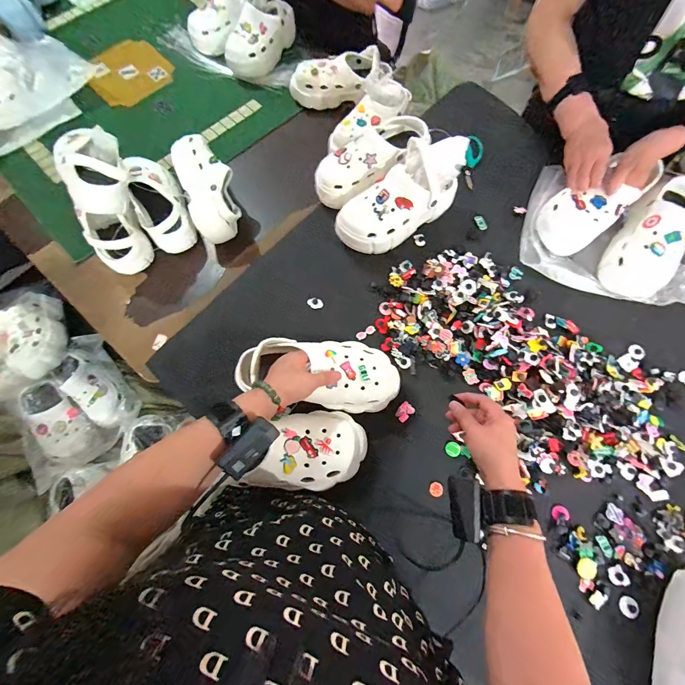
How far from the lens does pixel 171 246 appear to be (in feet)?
2.375

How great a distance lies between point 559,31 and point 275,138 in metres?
0.680

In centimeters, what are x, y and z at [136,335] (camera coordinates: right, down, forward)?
(-45.9, -1.6, 71.5)

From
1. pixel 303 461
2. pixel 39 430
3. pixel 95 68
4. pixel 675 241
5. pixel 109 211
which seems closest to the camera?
pixel 303 461

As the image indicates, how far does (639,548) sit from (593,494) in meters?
0.092

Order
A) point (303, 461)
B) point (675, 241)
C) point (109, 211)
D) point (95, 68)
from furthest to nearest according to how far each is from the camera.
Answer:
point (95, 68) > point (109, 211) > point (675, 241) > point (303, 461)

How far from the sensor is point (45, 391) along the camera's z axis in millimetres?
764

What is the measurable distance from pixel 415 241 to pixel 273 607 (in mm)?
627

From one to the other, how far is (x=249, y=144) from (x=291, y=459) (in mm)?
857

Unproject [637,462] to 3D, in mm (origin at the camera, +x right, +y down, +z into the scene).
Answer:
(498, 202, 543)

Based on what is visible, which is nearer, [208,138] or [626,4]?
[626,4]

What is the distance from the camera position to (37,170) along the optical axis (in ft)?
2.755

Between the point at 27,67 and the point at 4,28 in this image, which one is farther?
the point at 4,28

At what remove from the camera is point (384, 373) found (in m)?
0.530

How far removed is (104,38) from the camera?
0.996 metres

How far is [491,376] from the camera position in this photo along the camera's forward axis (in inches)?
22.61

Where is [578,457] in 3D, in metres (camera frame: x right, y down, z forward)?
(0.404, 0.196, 0.549)

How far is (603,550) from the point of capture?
50.9 centimetres

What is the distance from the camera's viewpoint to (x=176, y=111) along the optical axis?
37.01 inches

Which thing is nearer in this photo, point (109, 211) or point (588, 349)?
point (588, 349)

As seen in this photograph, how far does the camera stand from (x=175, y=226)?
2.326 feet

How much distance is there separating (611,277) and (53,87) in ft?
4.454

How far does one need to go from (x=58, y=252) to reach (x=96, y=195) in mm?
214
